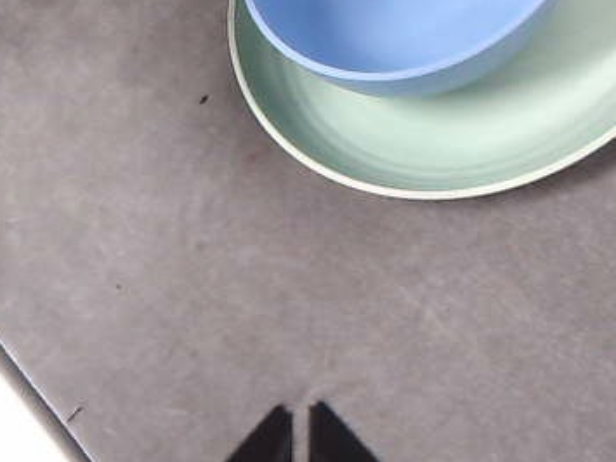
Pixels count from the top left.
What depth does the camera see point (254,223) at?
Answer: 35.0 centimetres
depth check: point (82,419) vs point (547,445), which is farther
Answer: Point (82,419)
For this image, determine the depth of point (601,289).
Answer: 29.3 centimetres
How far back from the lens is point (405,322)?
Answer: 31.4 centimetres
Quick one: point (155,195) nearer the lens than point (543,202)?
Answer: No
How far would I have to move to get from point (254,223) to point (547,445) in a straight line?
Answer: 15.3 centimetres
